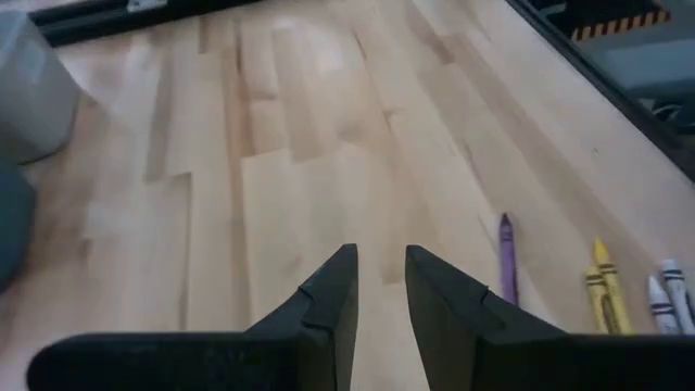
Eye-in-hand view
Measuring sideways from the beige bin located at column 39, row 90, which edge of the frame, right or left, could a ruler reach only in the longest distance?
right
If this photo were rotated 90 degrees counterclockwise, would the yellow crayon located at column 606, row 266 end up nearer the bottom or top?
top
